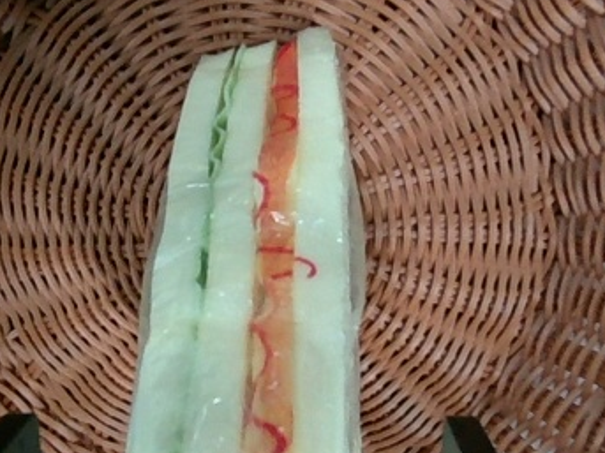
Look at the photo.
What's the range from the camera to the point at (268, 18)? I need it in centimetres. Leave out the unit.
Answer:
24
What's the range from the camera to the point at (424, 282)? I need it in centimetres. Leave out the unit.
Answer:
25
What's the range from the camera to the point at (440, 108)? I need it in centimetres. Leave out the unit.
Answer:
24
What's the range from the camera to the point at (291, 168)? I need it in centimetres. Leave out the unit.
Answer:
18
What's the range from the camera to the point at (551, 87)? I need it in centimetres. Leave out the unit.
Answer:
22
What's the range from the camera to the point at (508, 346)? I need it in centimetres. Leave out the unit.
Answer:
25
